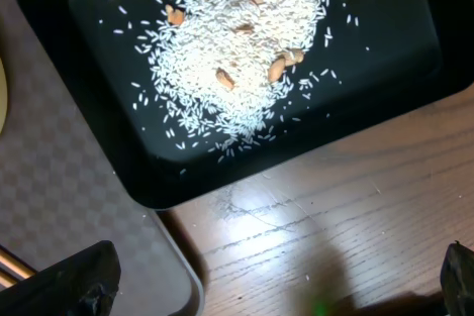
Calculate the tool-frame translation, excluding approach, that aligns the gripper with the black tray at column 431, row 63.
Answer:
Right 12.1 centimetres and up 2.8 centimetres
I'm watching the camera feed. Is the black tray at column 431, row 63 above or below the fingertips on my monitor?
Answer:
Above
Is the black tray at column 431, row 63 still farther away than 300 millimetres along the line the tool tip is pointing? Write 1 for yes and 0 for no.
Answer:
0
